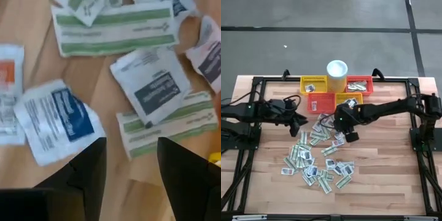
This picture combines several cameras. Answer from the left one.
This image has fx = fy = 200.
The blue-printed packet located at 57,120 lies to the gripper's left.
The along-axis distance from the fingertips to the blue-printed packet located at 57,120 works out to 1.0in.
